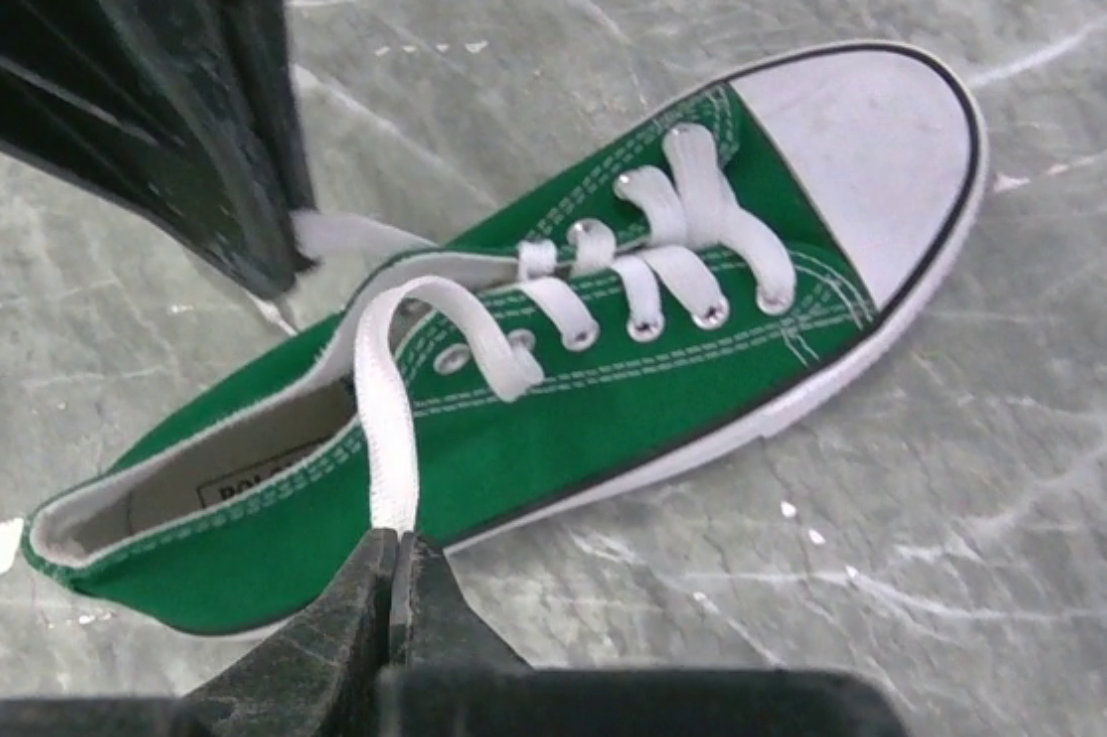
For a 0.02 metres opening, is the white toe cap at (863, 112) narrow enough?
No
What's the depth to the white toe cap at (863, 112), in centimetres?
Around 21.5 centimetres
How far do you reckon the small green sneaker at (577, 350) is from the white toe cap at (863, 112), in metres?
Around 0.095 metres
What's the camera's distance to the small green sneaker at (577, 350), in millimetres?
Around 212 millimetres
